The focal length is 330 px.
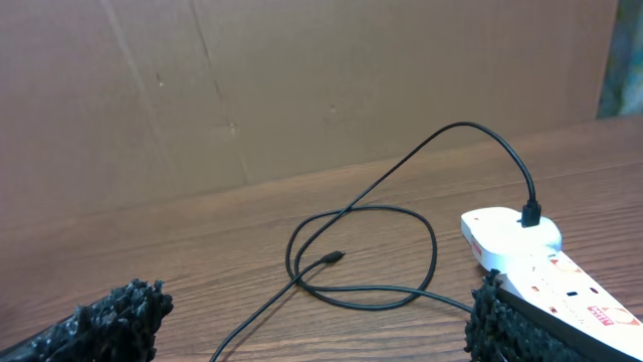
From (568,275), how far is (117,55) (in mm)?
692

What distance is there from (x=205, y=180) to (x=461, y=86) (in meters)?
0.511

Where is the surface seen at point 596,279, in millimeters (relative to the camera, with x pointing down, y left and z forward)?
(89, -249, 289)

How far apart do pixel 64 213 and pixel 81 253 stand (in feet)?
0.723

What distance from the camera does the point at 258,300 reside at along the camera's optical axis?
0.356m

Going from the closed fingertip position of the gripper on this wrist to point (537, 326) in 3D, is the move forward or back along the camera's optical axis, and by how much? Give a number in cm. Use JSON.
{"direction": "back", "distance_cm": 2.6}

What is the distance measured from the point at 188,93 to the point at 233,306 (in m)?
0.396

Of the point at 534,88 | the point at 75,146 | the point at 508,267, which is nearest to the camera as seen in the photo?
the point at 508,267

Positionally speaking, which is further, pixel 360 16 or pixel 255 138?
pixel 255 138

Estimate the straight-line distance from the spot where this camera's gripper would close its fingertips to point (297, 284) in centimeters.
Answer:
28.3

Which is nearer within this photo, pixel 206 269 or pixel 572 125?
pixel 206 269

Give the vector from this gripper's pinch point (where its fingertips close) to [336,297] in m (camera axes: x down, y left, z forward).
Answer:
(0.086, -0.018, 0.241)

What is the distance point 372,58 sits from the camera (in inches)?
21.75

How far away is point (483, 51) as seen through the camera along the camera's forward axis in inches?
21.41

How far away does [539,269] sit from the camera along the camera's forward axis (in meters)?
0.278

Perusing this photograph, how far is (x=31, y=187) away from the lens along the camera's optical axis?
26.19 inches

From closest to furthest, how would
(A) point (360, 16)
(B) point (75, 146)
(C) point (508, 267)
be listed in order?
(C) point (508, 267)
(A) point (360, 16)
(B) point (75, 146)

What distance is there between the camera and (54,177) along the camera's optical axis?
25.81 inches

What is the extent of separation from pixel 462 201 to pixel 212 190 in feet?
1.522

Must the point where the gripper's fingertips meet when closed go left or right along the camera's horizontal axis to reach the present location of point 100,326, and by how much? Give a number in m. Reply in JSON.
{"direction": "left", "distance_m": 0.047}

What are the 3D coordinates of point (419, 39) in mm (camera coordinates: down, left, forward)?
(-232, -167, 538)

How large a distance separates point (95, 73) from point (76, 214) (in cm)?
31.3

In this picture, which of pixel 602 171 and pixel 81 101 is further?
pixel 81 101

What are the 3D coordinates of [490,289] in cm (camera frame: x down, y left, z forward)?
(2.9, -4.6, 8.7)

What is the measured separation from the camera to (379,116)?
59.2 centimetres

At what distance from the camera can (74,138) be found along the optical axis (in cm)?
62.0

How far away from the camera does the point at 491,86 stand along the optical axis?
56.8 cm
